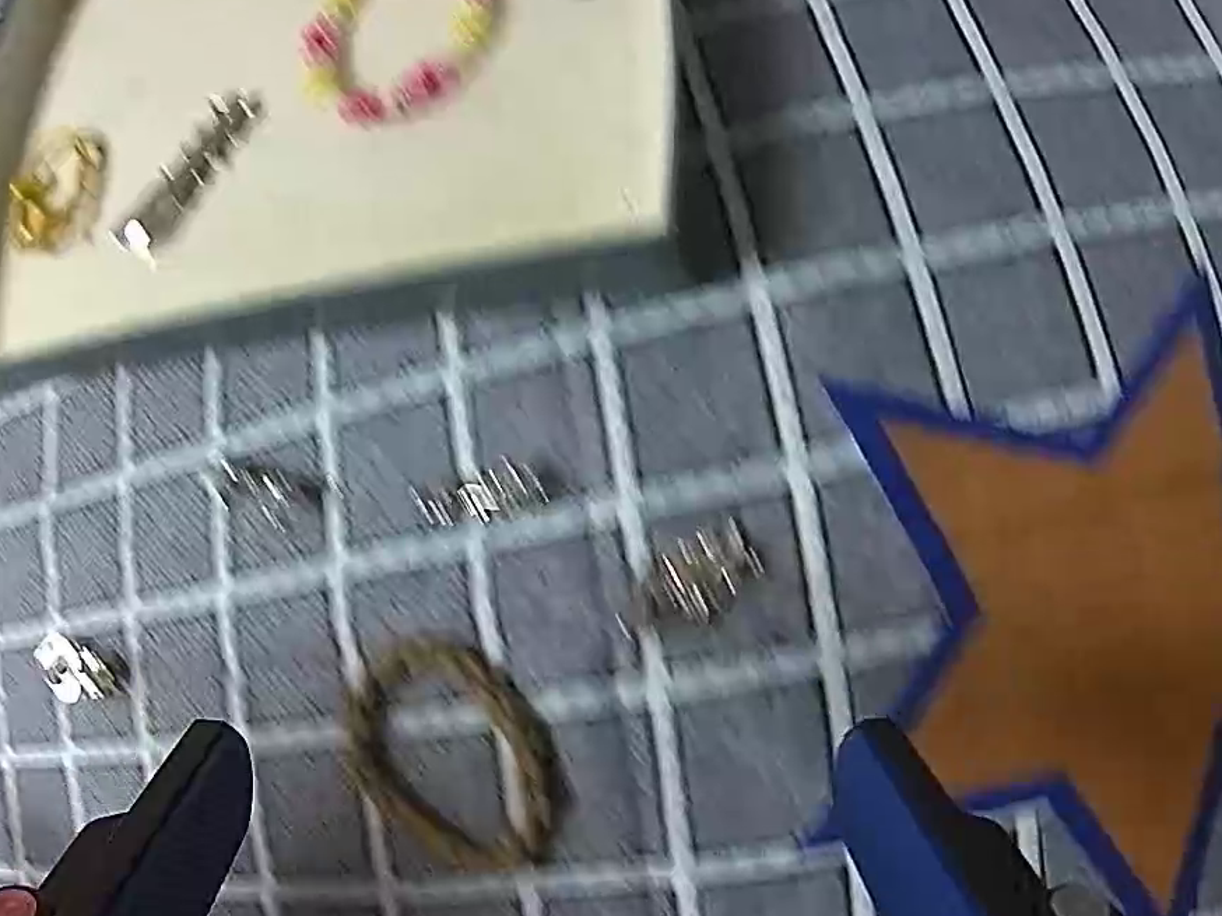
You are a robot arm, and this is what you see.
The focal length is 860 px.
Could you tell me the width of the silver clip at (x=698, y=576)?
About 0.020 metres
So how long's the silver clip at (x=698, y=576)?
About 0.034 metres
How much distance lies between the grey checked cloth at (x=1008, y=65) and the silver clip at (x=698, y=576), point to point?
About 0.160 metres
